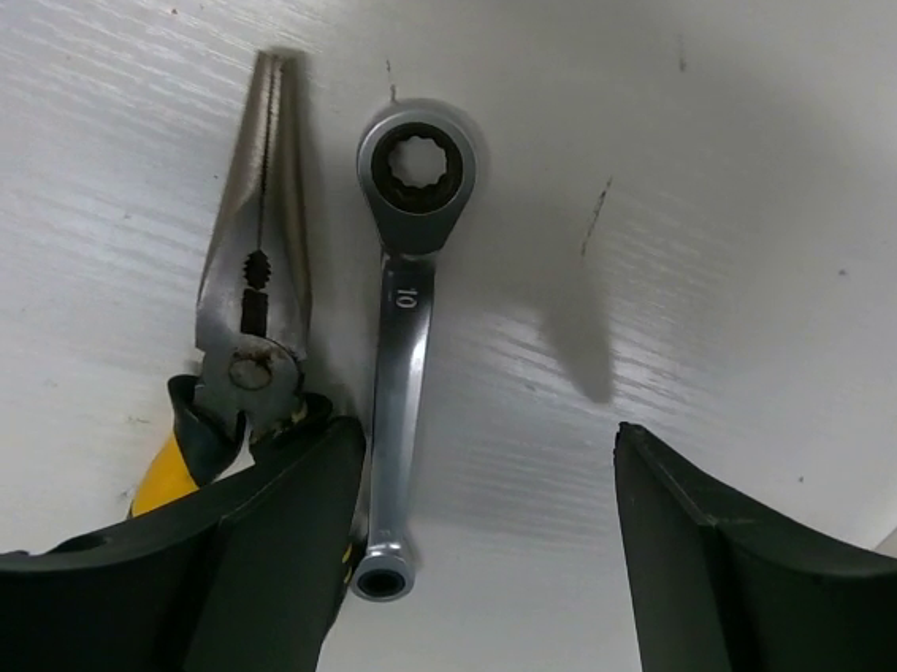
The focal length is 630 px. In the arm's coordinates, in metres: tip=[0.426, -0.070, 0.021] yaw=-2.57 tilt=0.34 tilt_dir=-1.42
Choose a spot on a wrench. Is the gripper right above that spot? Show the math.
Wrench: pixel (396, 358)
Spot straight below the gripper: (479, 418)
Offset right in the picture ≈ -0.018 m
Offset up in the picture ≈ 0.022 m
Picture right, in the arm's axes = (cos(yaw), sin(yaw)) = (cos(-2.57), sin(-2.57)) = (-0.841, -0.541)
Picture up, in the arm's axes = (-sin(yaw), cos(yaw)) = (0.541, -0.841)
Move = offset right * picture right + offset up * picture up = -0.018 * (-0.841, -0.541) + 0.022 * (0.541, -0.841) = (0.027, -0.009) m
New position = tip + move = (0.426, -0.070) + (0.027, -0.009) = (0.453, -0.079) m
Distance to move = sqrt(0.027^2 + (-0.009)^2) = 0.028 m
Lined up (within 0.02 m)? 0.028 >= 0.02, so no
